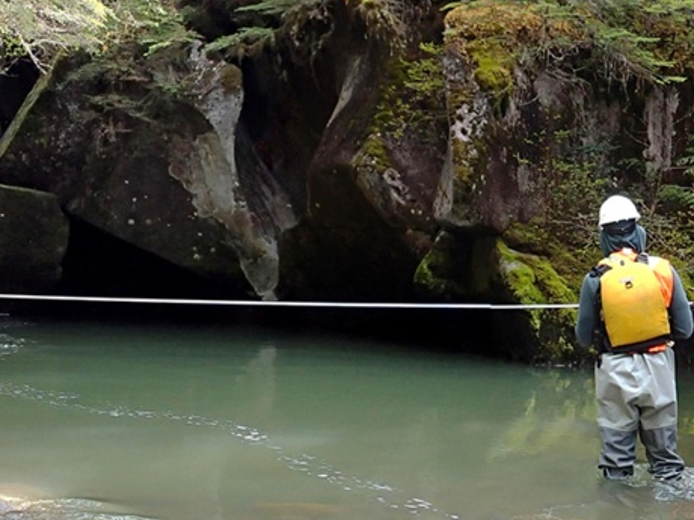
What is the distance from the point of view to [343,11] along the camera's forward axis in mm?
15942

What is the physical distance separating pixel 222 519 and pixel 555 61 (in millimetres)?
9876

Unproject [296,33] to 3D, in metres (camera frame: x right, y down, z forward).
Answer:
(-0.74, -3.13, 16.86)

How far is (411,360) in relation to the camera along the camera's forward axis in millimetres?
14423

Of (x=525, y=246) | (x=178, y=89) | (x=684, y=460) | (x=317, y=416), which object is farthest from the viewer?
(x=178, y=89)

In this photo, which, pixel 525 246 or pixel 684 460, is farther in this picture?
pixel 525 246

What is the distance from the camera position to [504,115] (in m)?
14.4

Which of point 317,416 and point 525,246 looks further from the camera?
point 525,246

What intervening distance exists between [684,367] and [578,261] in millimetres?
1653

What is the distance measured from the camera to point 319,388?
11868 millimetres

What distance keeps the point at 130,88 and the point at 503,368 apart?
7.78 metres

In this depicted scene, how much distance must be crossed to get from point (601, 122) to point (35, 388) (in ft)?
25.0

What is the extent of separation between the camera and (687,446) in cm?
831

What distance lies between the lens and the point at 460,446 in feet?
27.5

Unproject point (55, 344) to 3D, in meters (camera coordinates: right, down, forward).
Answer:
(-3.76, 1.09, 15.19)

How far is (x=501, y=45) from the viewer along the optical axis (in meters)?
14.5

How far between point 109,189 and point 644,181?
8.15 metres

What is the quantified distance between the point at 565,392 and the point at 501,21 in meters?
4.90

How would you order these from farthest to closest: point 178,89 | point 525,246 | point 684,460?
point 178,89 > point 525,246 > point 684,460

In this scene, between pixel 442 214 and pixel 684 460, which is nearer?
pixel 684 460

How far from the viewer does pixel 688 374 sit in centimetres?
1309

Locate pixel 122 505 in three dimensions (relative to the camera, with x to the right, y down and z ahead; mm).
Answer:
(-1140, 1247, 6017)

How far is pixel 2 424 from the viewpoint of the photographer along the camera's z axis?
854 cm
